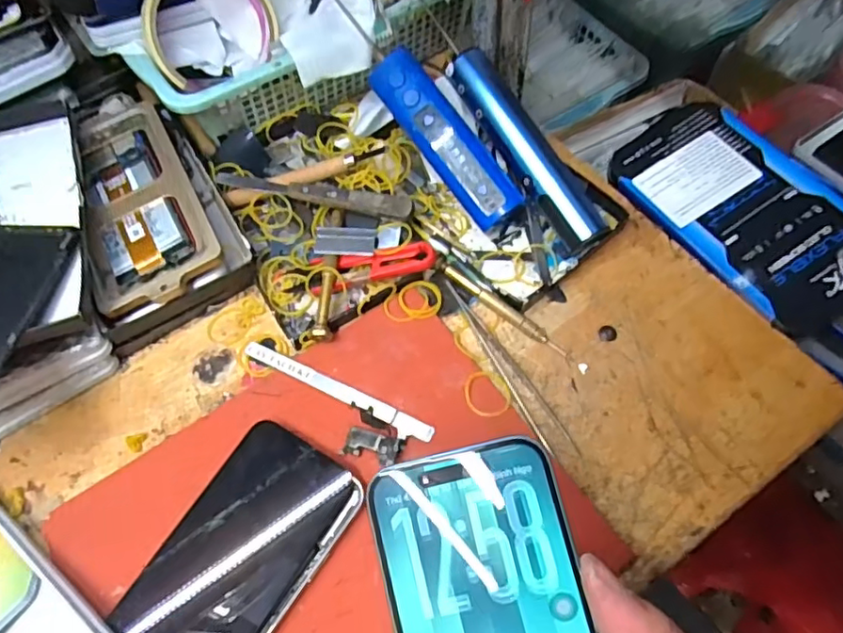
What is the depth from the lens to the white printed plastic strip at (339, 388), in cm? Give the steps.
Edge pixels: (245, 347), (431, 440)
Real size across the line of sight ~ 12.3 cm
Size in pixels = sqrt((431 - 245)**2 + (440 - 347)**2) = 208 px
Focal length ~ 610 px
Depth = focal length * real size / size in pixels = 610 * 12.3 / 208 = 36.1 cm
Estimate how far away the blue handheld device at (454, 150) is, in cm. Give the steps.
Edge pixels: (382, 58), (506, 219)
Real size across the line of sight ~ 13.6 cm
Size in pixels = sqrt((506 - 382)**2 + (219 - 58)**2) = 203 px
Depth = focal length * real size / size in pixels = 610 * 13.6 / 203 = 40.9 cm
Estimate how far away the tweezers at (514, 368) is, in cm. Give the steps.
Edge pixels: (449, 290), (581, 453)
Real size across the line of sight ~ 12.7 cm
Size in pixels = sqrt((581 - 449)**2 + (453 - 290)**2) = 210 px
Depth = focal length * real size / size in pixels = 610 * 12.7 / 210 = 36.9 cm
